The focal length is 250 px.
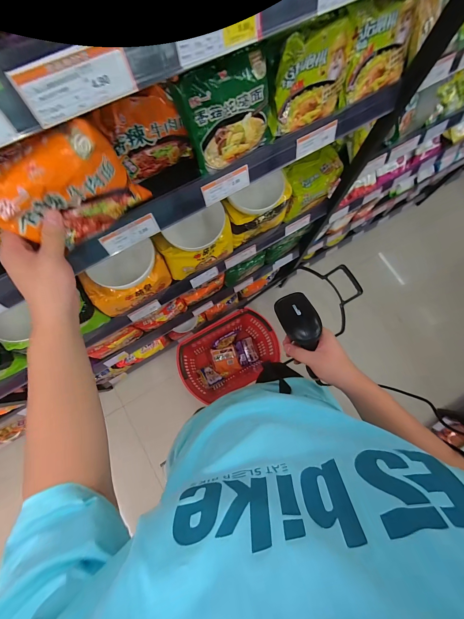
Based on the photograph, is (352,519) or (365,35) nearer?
(352,519)

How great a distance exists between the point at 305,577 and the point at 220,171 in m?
0.510

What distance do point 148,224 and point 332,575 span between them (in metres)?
0.474

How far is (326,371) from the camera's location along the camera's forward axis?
17.06 inches

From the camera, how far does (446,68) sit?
1.732 ft

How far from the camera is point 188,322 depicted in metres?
1.314

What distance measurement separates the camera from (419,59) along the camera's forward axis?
0.463 m

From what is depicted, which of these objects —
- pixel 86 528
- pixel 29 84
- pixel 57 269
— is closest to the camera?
pixel 29 84

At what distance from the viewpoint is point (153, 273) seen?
639 mm

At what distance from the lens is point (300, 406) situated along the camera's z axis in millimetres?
406

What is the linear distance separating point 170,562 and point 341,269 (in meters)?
1.035

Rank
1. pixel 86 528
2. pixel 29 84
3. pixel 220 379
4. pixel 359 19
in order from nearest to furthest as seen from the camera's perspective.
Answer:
pixel 29 84, pixel 86 528, pixel 359 19, pixel 220 379

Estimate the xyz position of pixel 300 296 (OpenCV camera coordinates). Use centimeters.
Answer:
(12.9, -2.5, 47.9)

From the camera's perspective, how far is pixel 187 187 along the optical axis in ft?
1.430

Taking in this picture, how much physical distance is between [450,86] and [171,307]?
112.4 cm

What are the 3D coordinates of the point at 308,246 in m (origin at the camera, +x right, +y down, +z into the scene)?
(0.339, -0.280, 1.132)

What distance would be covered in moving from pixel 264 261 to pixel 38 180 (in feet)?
2.917

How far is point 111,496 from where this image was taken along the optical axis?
0.344 meters

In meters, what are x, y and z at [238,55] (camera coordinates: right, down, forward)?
(0.009, -0.342, 0.343)

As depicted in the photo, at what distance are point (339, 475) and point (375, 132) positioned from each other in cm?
72.8

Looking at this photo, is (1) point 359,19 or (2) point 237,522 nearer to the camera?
(2) point 237,522

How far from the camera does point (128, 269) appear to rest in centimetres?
65.8

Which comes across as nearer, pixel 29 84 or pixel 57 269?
pixel 29 84
